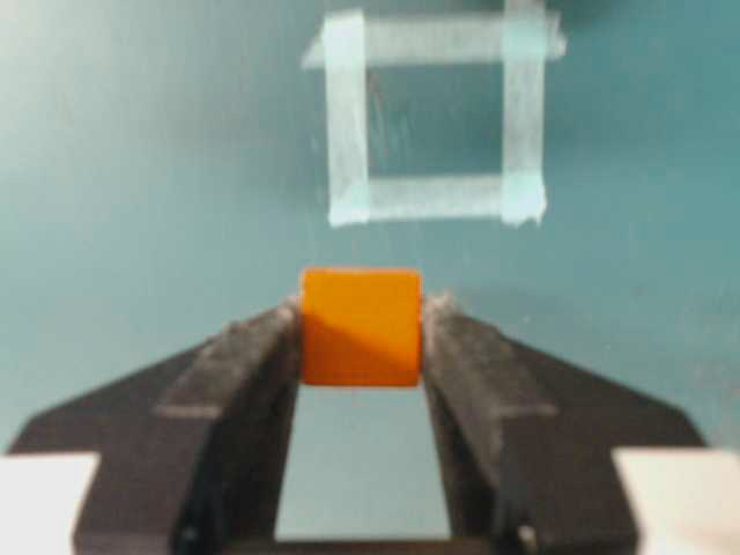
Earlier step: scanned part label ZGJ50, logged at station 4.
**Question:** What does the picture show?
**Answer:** A gripper's dark fingers hold an orange block above a teal surface marked with pale strips of tape.

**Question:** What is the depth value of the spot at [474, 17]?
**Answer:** Approx. 22.4 cm

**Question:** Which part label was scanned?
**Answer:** Part label ZGJ50

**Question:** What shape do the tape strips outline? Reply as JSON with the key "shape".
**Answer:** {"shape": "square"}

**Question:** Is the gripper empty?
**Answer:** No, the gripper is not empty.

